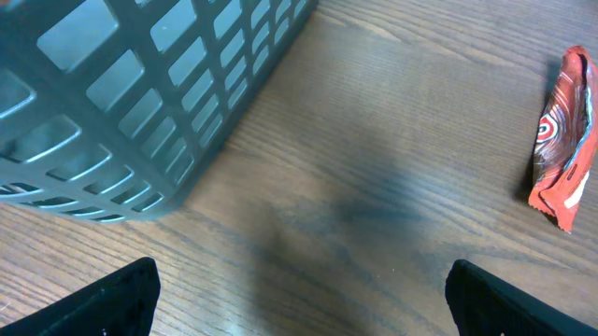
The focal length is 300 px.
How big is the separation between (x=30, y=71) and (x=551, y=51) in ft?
1.364

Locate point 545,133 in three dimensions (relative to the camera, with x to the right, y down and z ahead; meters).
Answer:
(0.209, -0.030, 0.256)

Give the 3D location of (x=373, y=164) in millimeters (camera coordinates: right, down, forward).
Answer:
(60, -3, 252)

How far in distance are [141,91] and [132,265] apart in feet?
0.237

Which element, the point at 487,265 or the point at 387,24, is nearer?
the point at 487,265

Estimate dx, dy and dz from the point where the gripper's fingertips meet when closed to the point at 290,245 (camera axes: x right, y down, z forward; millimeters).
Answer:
(-7, 23, 128)

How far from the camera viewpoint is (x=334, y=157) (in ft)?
0.833

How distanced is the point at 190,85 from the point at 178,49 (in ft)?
0.074

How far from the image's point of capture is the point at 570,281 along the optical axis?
218 mm

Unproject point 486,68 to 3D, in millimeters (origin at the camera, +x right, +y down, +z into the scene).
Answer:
(185, -100, 299)

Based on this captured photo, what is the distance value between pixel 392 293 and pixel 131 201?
0.181 meters

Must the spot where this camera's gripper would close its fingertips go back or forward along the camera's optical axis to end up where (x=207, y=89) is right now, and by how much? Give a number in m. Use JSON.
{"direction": "forward", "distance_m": 0.078}

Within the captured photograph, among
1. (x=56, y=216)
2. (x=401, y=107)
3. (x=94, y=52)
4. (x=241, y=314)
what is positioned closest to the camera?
(x=94, y=52)

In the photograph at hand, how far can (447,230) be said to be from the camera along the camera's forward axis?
23.2 cm

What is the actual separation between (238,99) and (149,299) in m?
0.159

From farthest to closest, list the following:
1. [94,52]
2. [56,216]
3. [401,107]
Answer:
[401,107]
[56,216]
[94,52]

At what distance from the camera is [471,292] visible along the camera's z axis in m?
0.082

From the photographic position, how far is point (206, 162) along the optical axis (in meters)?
0.236

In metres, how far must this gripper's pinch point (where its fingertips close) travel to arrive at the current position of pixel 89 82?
0.094

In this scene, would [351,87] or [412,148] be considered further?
[351,87]

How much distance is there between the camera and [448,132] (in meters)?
0.268

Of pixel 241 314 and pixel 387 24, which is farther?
pixel 387 24

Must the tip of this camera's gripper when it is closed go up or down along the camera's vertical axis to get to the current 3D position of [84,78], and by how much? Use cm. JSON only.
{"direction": "up", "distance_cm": 6.3}

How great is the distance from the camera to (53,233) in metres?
0.221

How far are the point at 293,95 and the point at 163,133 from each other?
0.461 feet

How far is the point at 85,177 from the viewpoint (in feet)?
0.418

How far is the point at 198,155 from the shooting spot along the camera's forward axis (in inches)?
8.07
